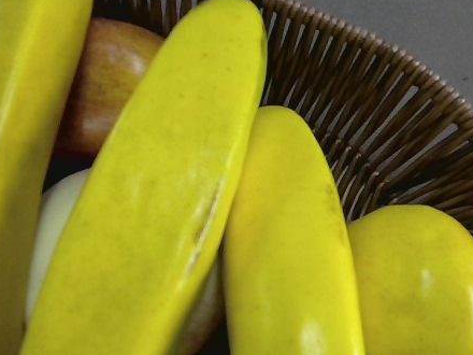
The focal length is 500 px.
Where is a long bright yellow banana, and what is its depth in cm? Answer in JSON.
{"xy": [290, 285], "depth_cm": 12.8}
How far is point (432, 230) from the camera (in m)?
0.17
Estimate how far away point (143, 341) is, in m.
0.12
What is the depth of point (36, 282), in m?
0.15
